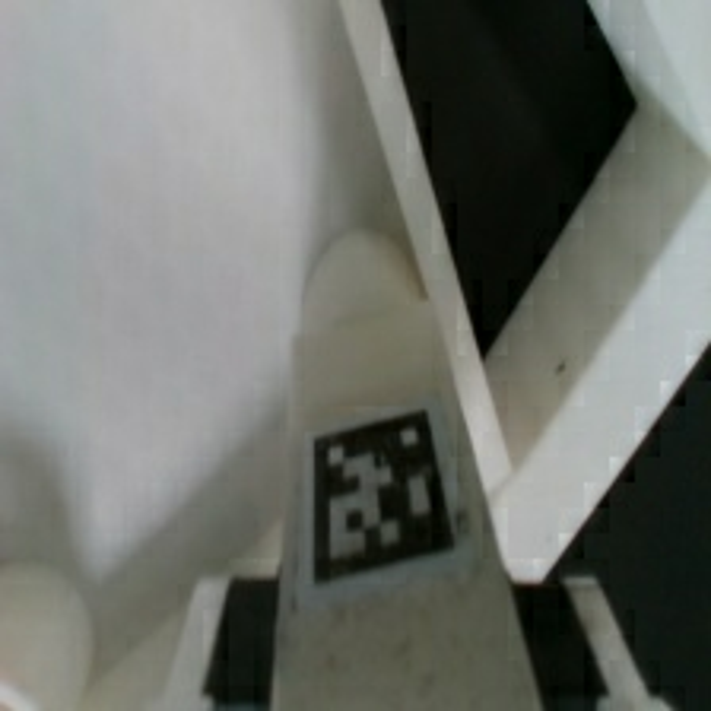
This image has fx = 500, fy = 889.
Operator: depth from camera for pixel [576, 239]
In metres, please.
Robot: Roughly 0.13m from the viewpoint.
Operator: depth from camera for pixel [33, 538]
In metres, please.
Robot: Roughly 0.13m from the viewpoint.
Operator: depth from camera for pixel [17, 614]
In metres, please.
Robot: Roughly 0.13m from the viewpoint.
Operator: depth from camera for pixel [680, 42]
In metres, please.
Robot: Roughly 0.10m from the viewpoint.
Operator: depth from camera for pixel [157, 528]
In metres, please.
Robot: Roughly 0.14m from the viewpoint.
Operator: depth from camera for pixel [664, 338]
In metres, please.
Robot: Roughly 0.11m from the viewpoint.
